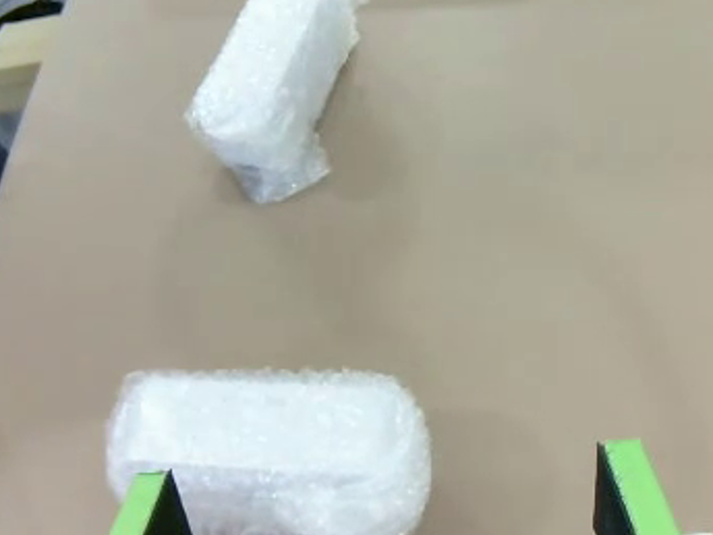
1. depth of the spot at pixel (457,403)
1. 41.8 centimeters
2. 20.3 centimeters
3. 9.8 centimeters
1
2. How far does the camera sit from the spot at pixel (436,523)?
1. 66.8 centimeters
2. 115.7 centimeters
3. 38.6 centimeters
3
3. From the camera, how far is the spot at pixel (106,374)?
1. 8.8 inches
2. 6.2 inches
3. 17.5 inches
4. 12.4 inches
3
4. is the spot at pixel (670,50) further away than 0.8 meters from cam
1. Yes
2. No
2
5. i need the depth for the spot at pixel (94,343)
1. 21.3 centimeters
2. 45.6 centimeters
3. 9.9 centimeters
2
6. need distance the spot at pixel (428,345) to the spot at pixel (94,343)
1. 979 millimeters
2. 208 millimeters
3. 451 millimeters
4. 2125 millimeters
2
